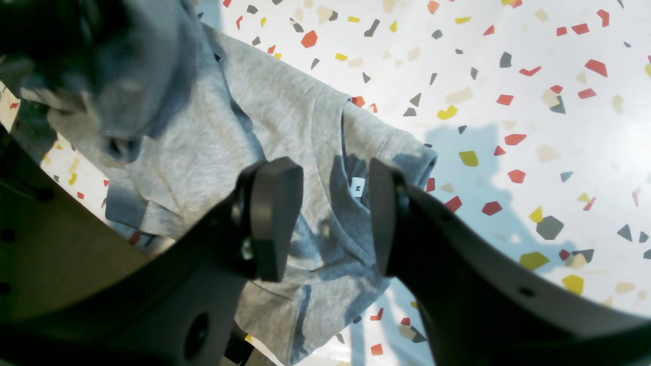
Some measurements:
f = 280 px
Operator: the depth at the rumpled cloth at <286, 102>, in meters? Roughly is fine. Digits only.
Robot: 0.20
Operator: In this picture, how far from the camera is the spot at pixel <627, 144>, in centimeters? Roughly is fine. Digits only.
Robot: 16
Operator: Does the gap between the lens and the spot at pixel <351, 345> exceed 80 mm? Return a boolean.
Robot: true
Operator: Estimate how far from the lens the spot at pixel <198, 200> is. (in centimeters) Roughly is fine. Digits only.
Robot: 19
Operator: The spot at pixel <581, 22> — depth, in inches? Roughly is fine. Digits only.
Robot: 6
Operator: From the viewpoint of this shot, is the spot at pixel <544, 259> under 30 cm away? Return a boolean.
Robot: true
